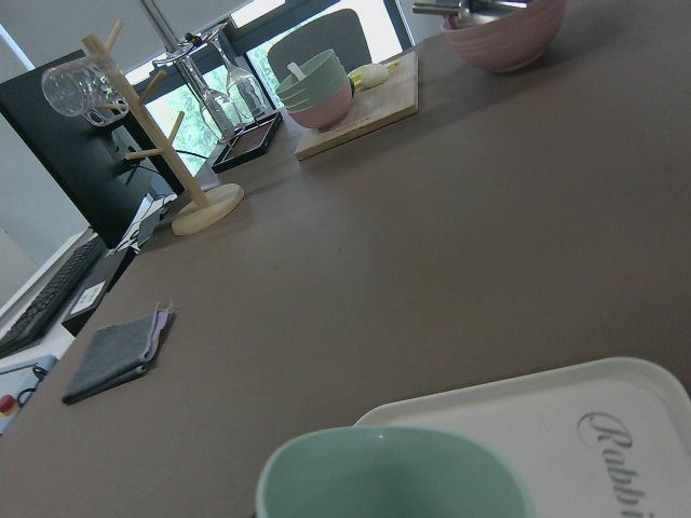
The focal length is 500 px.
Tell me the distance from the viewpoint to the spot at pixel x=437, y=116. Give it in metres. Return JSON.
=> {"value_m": 0.788}
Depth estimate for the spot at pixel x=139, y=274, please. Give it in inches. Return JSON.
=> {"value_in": 32.4}
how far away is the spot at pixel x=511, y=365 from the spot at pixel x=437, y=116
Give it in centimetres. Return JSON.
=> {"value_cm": 52.3}
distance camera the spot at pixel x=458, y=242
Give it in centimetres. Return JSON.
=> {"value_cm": 50.9}
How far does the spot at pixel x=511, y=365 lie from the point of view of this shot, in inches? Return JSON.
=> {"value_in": 14.3}
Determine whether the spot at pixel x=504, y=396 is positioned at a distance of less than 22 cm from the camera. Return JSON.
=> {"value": false}
